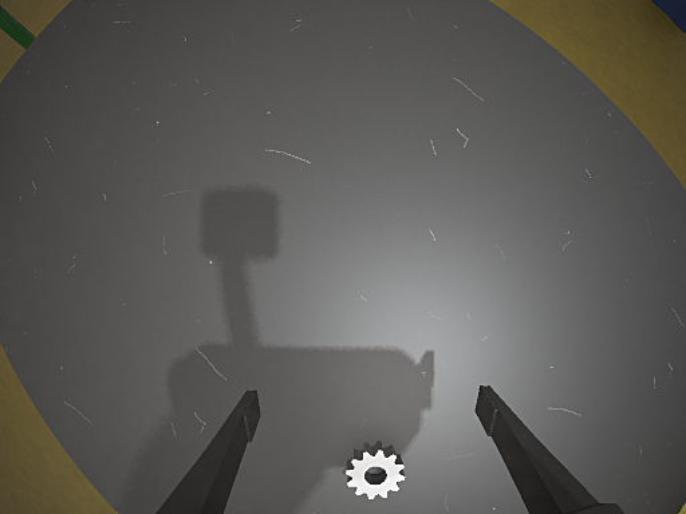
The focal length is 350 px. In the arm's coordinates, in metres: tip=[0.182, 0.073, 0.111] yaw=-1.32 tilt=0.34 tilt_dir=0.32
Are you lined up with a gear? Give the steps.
Gear: at (374, 479)
Going straight down, the gripper lands at: (366, 376)
Error right in the image ≈ 0.006 m
Error up in the image ≈ -0.071 m
Image right, in the arm's axes = (cos(yaw), sin(yaw)) = (cos(-1.32), sin(-1.32)) = (0.248, -0.969)
Image up, in the arm's axes = (-sin(yaw), cos(yaw)) = (0.969, 0.248)
Move = error right × image right + error up × image up = 0.006 × (0.248, -0.969) + (-0.071) × (0.969, 0.248) = (-0.067, -0.023) m
Target = tip + move = (0.182, 0.073) + (-0.067, -0.023) = (0.115, 0.050) m
Distance to move = √((-0.067)² + (-0.023)²) = 0.071 m
Lined up (within 0.02 m)? 0.071 ≥ 0.02, so no
